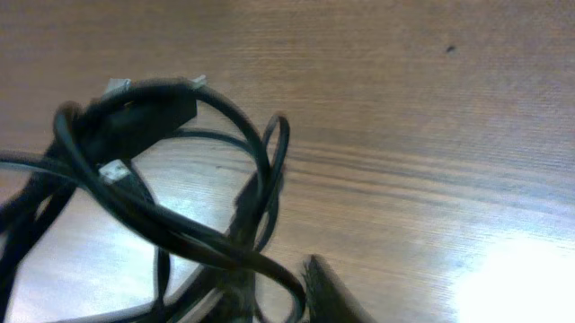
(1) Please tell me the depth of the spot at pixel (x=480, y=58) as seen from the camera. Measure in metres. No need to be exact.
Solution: 0.19 m
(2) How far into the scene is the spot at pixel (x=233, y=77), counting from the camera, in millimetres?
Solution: 246 mm
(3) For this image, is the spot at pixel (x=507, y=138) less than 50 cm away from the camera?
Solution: yes
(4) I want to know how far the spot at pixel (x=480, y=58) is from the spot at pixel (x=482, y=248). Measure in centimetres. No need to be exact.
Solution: 14 cm
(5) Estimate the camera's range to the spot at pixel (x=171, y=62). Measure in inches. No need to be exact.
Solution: 10 in
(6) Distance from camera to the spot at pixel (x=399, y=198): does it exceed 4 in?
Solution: yes
